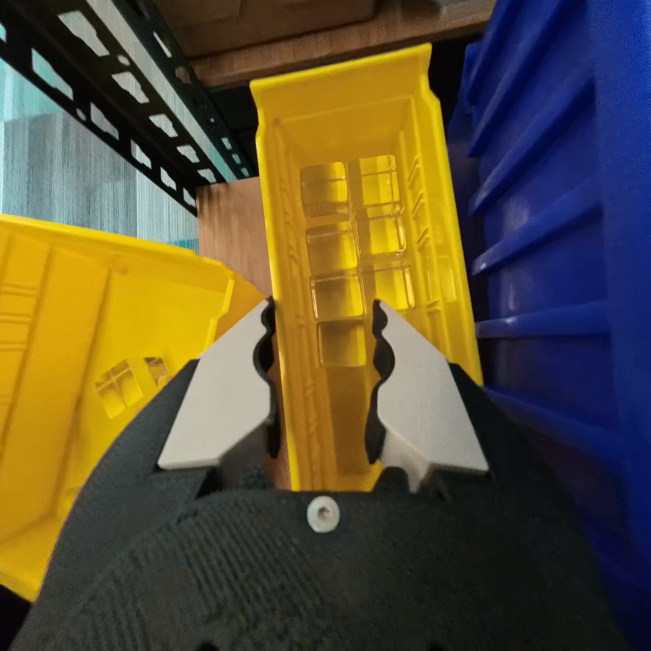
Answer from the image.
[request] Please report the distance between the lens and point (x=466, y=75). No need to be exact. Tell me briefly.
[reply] Roughly 0.15 m from the viewpoint.
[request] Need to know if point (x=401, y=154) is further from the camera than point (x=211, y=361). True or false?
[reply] True.
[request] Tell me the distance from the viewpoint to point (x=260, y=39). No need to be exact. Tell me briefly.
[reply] About 0.27 m from the camera.
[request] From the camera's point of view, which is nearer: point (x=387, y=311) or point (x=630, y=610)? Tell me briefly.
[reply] Point (x=630, y=610) is closest.
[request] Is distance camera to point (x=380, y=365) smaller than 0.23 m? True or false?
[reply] True.
